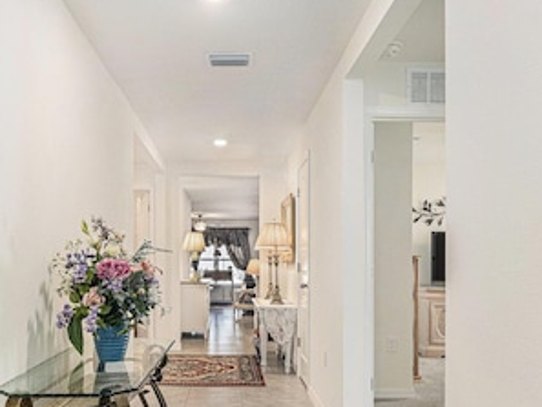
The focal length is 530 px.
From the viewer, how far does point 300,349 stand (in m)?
5.37

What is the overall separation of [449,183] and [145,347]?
185cm

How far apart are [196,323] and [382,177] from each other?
4.32m

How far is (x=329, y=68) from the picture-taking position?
149 inches

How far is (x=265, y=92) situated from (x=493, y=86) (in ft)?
9.25

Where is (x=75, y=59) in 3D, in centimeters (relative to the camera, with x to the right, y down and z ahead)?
(-109, -78, 293)

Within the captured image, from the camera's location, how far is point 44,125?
2.43m

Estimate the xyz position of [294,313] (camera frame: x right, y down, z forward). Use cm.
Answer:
(24, 120, 562)

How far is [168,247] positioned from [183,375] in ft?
6.27

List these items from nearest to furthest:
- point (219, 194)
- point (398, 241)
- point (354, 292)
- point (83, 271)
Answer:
1. point (83, 271)
2. point (354, 292)
3. point (398, 241)
4. point (219, 194)

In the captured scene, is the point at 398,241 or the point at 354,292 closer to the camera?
the point at 354,292

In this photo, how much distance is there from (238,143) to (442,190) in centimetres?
330

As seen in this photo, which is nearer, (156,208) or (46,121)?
(46,121)

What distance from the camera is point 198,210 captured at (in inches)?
516

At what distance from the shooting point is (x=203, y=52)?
3399 mm

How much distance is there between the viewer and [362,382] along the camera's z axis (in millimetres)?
3355

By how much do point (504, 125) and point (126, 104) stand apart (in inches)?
136

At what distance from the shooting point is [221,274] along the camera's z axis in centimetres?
1513

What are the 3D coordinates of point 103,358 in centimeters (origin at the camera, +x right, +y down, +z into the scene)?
(-76, 70, 225)

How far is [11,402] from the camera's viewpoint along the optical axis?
1.76 metres

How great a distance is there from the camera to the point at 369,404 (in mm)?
3406

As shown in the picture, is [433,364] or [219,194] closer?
[433,364]

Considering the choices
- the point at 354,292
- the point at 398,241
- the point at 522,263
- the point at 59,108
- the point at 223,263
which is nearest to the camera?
the point at 522,263
